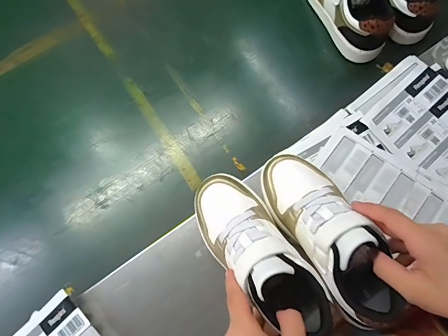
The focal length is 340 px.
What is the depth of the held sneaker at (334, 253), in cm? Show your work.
Opposite edges: (278, 154), (397, 322)
Actual size across the line of sight ≈ 22.2 cm
Size in pixels = sqrt((397 - 278)^2 + (322 - 154)^2) = 206 px
Depth = focal length * actual size / size in pixels = 340 * 22.2 / 206 = 36.6 cm
